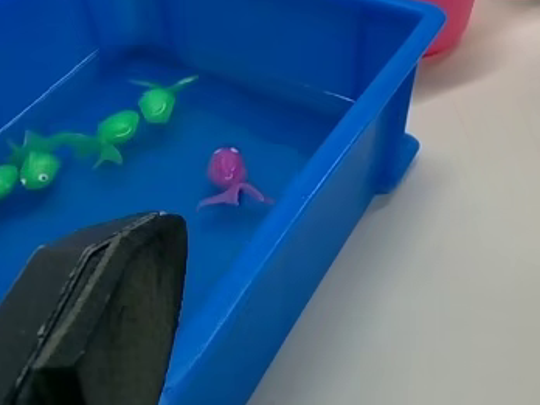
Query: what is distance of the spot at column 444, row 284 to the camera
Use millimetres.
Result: roughly 269 mm
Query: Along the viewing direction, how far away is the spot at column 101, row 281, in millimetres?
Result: roughly 68 mm
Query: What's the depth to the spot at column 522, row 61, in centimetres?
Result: roughly 38.8 cm
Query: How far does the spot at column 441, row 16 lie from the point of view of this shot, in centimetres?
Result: roughly 27.0 cm
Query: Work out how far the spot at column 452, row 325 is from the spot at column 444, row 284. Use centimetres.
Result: roughly 2.0 cm
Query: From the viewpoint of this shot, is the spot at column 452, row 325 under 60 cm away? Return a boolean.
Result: true
